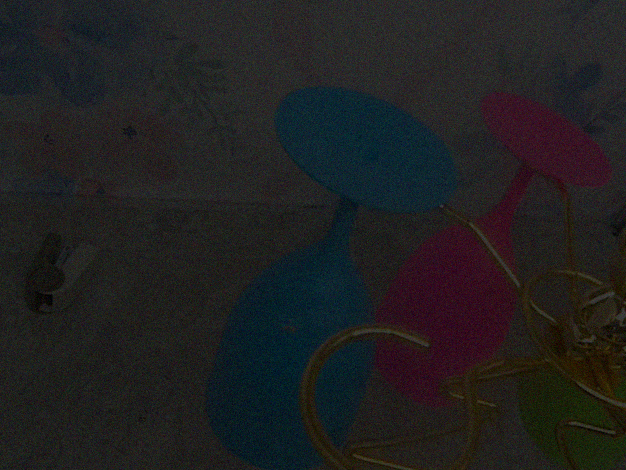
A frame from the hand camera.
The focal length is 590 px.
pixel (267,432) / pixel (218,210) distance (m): 0.38
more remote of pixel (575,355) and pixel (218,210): pixel (218,210)
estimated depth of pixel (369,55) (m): 0.62
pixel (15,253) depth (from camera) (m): 0.55
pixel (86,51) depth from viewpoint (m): 0.55
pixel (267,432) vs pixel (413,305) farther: pixel (413,305)
